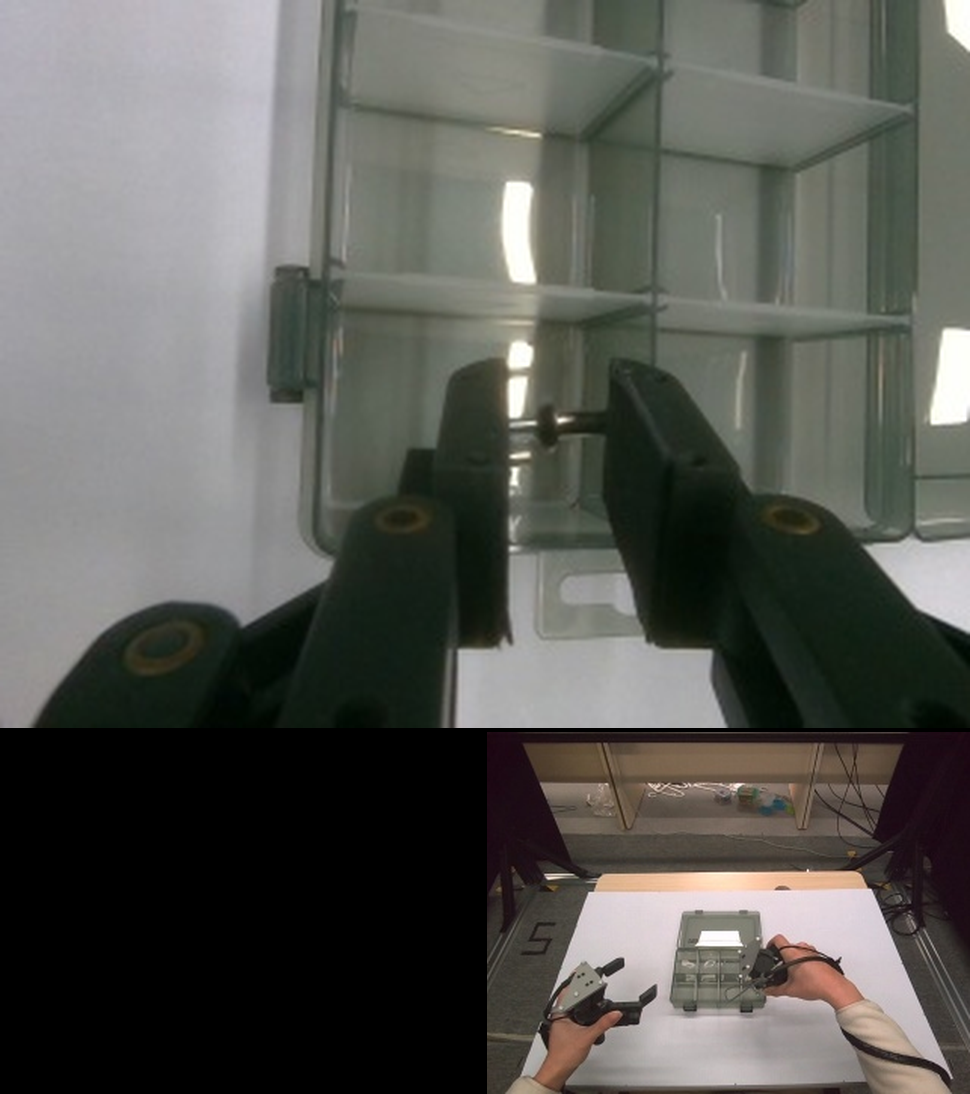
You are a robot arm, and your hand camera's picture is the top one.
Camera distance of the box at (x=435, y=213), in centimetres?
Somewhere near 16 cm.

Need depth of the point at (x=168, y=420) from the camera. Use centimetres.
I'd estimate 14 cm.

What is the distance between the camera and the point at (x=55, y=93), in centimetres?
About 14 cm from the camera.

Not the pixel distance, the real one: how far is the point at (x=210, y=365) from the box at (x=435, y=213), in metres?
Around 0.06 m.

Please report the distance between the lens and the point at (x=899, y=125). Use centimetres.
The camera is 14 cm from the point at (x=899, y=125).

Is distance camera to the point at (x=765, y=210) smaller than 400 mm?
yes

